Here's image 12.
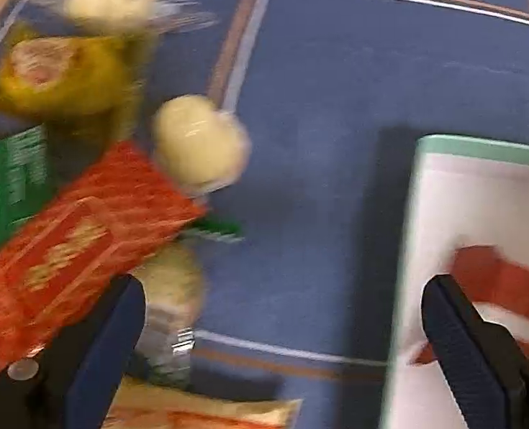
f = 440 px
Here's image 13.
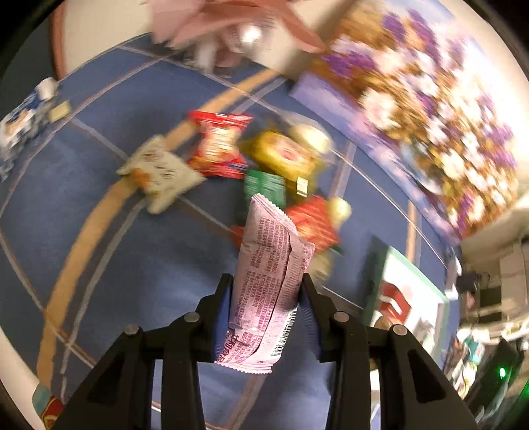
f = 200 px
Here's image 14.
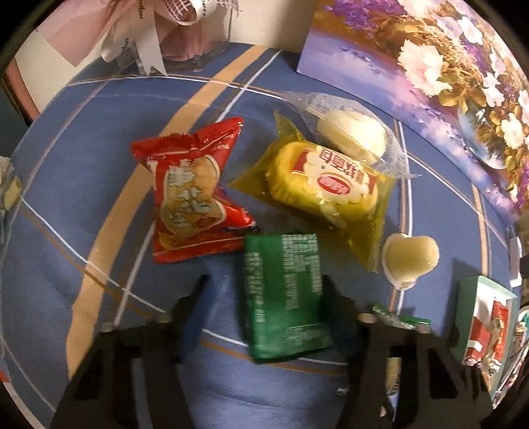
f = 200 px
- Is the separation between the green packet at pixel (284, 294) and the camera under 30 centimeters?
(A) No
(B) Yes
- (B)
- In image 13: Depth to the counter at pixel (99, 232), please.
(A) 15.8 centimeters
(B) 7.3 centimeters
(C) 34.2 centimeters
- (A)
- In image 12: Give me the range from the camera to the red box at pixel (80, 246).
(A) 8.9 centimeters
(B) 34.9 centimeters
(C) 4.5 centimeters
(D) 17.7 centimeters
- (D)
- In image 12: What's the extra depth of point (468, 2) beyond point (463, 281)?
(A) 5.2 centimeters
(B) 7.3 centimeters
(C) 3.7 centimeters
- (B)
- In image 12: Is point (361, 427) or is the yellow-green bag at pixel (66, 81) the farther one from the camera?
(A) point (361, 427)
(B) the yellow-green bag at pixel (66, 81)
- (B)
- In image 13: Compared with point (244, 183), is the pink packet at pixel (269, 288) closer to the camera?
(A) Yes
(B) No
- (A)
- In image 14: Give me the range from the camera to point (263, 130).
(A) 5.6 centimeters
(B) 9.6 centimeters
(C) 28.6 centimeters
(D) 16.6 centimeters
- (D)
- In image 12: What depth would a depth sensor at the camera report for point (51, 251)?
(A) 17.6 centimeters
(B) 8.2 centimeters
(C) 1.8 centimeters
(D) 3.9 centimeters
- (A)
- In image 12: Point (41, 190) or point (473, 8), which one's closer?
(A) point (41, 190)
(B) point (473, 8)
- (A)
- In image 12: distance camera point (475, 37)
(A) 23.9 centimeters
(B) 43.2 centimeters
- (A)
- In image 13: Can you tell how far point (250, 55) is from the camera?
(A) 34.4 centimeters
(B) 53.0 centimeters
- (A)
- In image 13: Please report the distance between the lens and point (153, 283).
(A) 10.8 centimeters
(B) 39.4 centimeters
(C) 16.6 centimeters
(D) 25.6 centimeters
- (C)
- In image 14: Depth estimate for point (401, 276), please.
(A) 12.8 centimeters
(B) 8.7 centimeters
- (A)
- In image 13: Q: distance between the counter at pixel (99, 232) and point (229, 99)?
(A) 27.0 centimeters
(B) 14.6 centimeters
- (A)
